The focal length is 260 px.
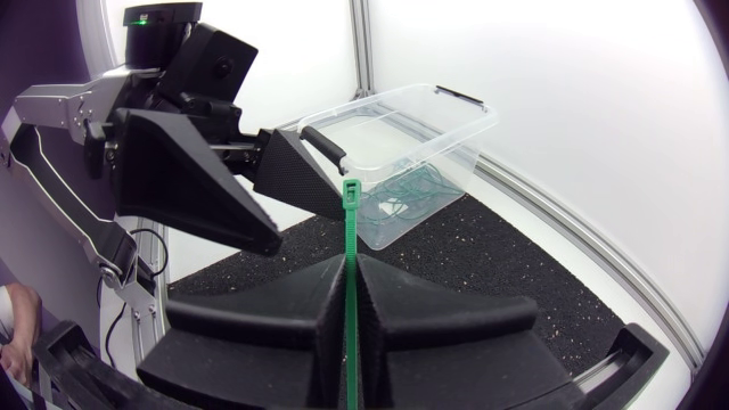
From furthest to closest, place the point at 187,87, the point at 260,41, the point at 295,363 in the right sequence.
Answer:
the point at 260,41
the point at 187,87
the point at 295,363

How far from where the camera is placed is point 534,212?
0.430m

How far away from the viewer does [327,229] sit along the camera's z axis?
446 millimetres

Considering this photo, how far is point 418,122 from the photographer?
519mm

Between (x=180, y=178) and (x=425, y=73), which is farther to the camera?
(x=425, y=73)

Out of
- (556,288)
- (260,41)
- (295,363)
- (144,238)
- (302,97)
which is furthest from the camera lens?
(302,97)

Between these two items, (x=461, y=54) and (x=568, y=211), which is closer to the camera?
(x=568, y=211)

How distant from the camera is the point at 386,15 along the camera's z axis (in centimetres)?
59.8

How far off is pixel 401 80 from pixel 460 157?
0.407 meters

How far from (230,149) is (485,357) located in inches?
6.59

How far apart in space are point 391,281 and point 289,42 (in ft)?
2.430

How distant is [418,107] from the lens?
1.633ft

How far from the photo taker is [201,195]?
7.7 cm

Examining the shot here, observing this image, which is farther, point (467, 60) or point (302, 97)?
point (302, 97)

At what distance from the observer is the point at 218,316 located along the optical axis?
0.037 meters

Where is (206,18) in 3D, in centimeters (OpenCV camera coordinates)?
(-37.1, -43.8, 46.6)

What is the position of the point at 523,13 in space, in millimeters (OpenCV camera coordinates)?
(301, -318, 301)

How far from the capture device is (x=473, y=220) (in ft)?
1.399

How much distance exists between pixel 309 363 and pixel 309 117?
1.254 ft

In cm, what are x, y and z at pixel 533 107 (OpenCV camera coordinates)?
(34.2, -16.1, 38.7)

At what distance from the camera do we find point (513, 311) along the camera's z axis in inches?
1.42

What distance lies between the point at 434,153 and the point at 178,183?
0.911 feet

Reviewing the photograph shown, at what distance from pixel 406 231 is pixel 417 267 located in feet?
0.222
